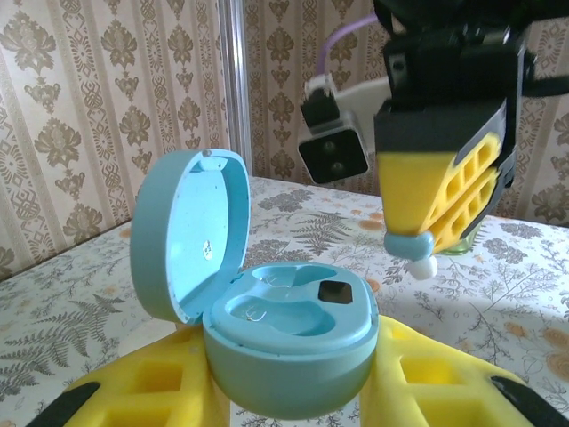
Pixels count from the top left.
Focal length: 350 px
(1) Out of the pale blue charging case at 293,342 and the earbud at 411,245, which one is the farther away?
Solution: The earbud.
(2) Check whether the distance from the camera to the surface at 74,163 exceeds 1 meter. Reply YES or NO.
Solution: NO.
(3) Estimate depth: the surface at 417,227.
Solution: 14.8 centimeters.
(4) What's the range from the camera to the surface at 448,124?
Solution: 15.4 centimeters.
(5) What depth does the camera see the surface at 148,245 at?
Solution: 6.2 centimeters.
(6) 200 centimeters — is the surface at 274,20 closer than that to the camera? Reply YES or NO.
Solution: YES.
